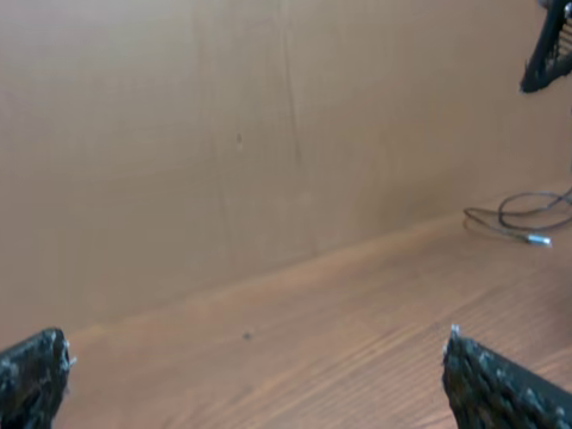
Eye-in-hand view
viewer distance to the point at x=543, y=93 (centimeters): 85
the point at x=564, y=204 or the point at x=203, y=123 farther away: point at x=564, y=204
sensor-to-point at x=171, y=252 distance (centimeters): 61
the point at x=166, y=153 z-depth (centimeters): 58
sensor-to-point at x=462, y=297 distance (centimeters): 52
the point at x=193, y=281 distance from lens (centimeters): 63
